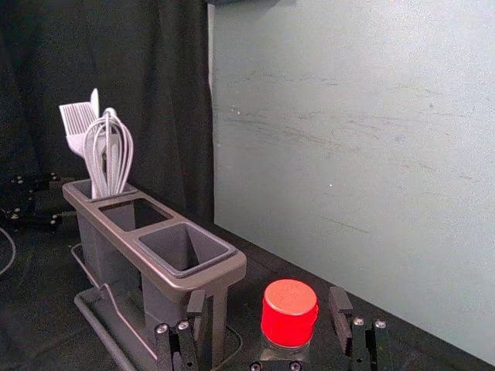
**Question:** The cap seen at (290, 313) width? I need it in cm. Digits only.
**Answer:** 3.0

